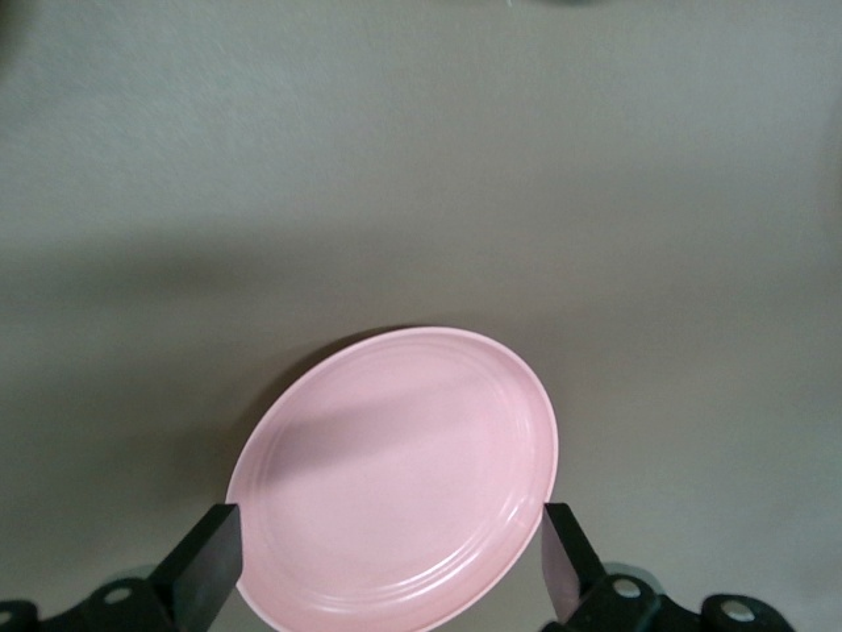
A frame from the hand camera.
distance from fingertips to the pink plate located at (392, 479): 5.9 inches
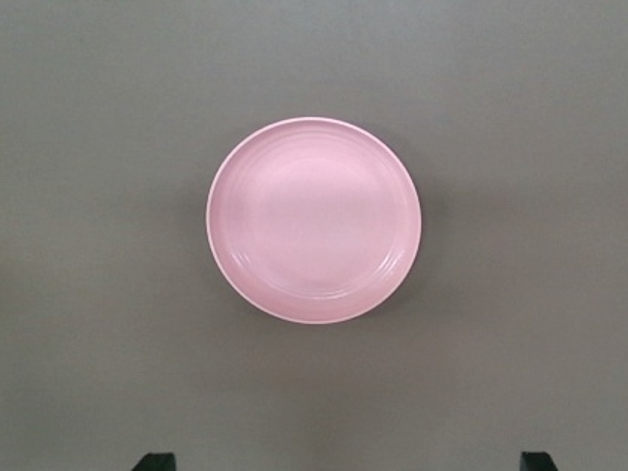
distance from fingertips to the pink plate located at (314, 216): 16.3 inches
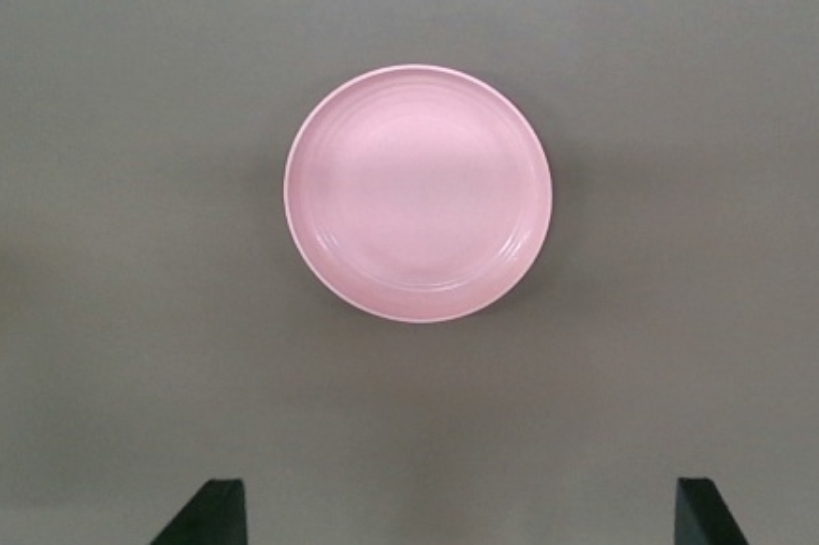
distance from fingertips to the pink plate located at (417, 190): 16.3 inches
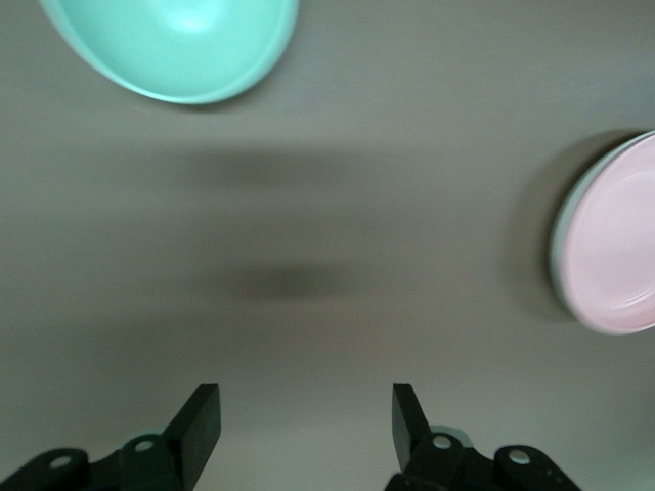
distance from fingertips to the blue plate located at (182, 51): 9.7 inches
